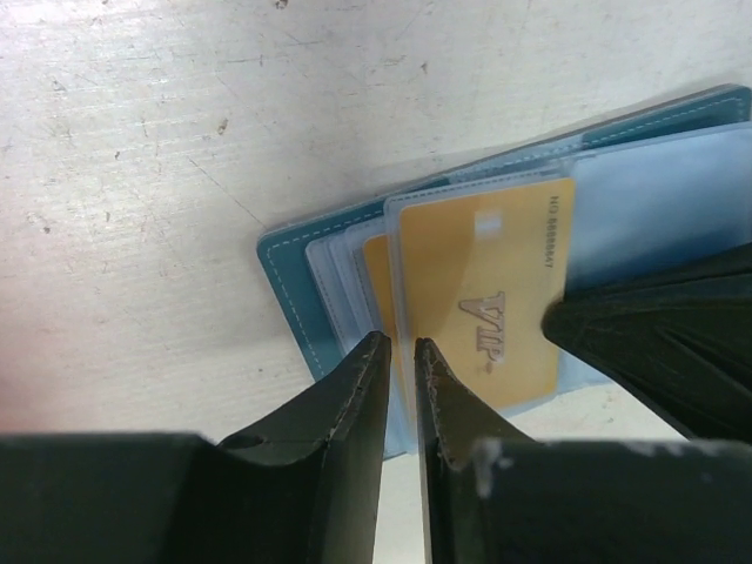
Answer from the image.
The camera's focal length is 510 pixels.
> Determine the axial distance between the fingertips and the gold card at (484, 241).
2.6 centimeters
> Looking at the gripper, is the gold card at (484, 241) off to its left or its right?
right
